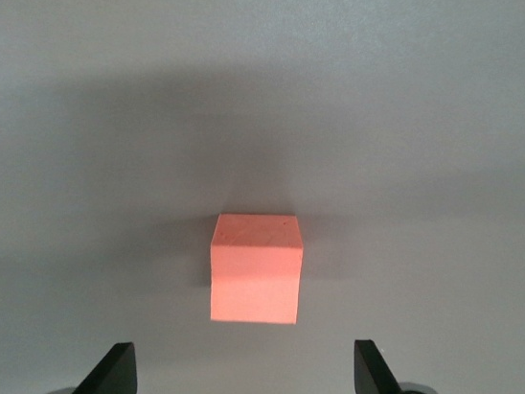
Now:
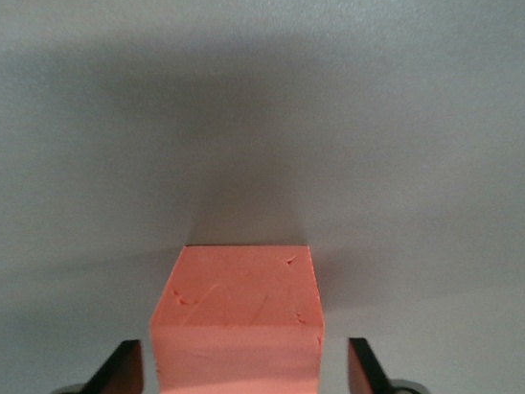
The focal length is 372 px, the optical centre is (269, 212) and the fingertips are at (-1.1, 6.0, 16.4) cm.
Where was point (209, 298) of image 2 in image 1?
[240, 236]
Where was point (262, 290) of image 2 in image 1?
[269, 234]
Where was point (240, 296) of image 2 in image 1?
[258, 236]
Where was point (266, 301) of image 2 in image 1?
[272, 238]
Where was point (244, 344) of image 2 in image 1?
[260, 257]
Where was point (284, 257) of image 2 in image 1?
[281, 220]
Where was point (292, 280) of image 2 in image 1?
[286, 230]
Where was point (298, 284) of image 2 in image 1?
[289, 232]
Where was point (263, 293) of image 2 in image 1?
[270, 235]
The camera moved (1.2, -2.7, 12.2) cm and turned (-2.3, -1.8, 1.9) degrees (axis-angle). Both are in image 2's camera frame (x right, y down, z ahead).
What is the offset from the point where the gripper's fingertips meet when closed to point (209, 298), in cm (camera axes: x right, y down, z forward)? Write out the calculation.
Match in image 1: (240, 236)
Lens distortion: small
Without the rotation = (240, 236) rotated by (2.3, 1.8, -1.9) degrees = (252, 222)
Shift in y = 222 - 298 = -76 px
Pixels from centre = 222 - 212 = 10 px
Depth = (focal length * move down - pixels from centre * move ahead) / shift = (372 * (-2.7) - 10 * 12.2) / (-76) = (-1004.4 - 122) / (-76) = -1126.4 / (-76) = 14.8 cm
Right of the camera = (x - centre x) * depth / focal length = (209 - 269) * 14.8 / 372 = -2.4 cm
Down from the camera = (y - centre y) * depth / focal length = (298 - 212) * 14.8 / 372 = 3.4 cm
Offset = (right, down, depth) - fingertips = (-2.4, 3.4, 14.8) - (-1.1, 6.0, 16.4) = (-1.3, -2.6, -1.6) cm
Between the fingers? no
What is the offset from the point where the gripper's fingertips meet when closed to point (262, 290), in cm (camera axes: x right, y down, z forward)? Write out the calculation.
Match in image 1: (269, 234)
Lens distortion: small
Without the rotation = (269, 234) rotated by (2.3, 1.8, -1.9) degrees = (281, 219)
Shift in y = 219 - 290 = -71 px
Pixels from centre = 219 - 212 = 7 px
Depth = (focal length * move down - pixels from centre * move ahead) / shift = (372 * (-2.7) - 7 * 12.2) / (-71) = (-1004.4 - 85.4) / (-71) = -1089.8 / (-71) = 15.3 cm
Right of the camera = (x - centre x) * depth / focal length = (262 - 269) * 15.3 / 372 = -0.3 cm
Down from the camera = (y - centre y) * depth / focal length = (290 - 212) * 15.3 / 372 = 3.2 cm
Offset = (right, down, depth) - fingertips = (-0.3, 3.2, 15.3) - (-1.1, 6.0, 16.4) = (0.8, -2.8, -1.1) cm
Between the fingers? no
